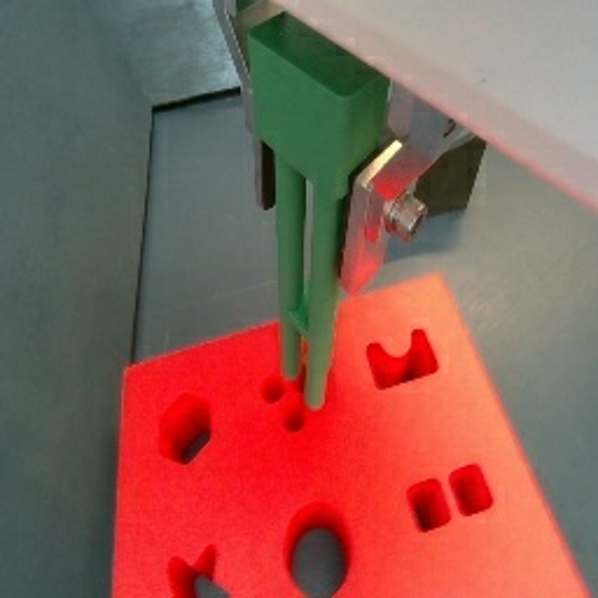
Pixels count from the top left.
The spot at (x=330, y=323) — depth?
16.0 cm

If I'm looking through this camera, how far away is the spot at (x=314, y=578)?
22.5 cm

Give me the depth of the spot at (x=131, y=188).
38.5 cm

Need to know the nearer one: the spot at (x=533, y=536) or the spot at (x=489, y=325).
the spot at (x=533, y=536)

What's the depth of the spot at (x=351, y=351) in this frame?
24.1 cm

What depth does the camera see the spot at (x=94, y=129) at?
37.9 cm

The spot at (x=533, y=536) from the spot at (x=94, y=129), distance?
44.4 cm

